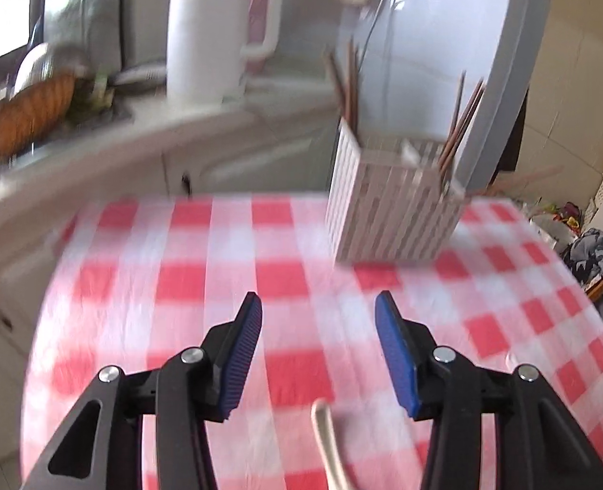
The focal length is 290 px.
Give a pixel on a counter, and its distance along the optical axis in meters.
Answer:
(129, 138), 0.342 meters

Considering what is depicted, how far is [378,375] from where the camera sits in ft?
0.819

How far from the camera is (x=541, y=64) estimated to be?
4.055 feet

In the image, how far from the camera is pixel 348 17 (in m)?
0.525

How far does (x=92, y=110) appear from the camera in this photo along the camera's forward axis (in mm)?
408

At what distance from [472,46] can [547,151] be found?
6.210 ft

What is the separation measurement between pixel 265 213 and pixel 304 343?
19.6cm

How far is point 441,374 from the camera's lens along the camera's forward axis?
0.070 metres

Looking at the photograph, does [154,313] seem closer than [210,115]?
Yes

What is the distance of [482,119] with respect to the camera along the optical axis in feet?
1.634

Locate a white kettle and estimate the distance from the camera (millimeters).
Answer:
[211,33], 360 millimeters

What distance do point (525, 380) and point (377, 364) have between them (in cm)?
21.5

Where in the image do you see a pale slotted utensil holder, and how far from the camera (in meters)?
(392, 209), 0.287 meters

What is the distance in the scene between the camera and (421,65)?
1.558ft

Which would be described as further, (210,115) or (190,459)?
(210,115)

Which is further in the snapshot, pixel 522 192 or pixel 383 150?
pixel 522 192

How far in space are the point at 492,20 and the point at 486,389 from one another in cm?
58.0

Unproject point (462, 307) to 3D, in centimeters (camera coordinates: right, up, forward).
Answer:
(19.2, -7.8, 31.4)

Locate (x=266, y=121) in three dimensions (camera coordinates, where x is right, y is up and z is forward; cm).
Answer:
(-6.7, 22.7, 51.1)

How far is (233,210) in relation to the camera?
1.301ft
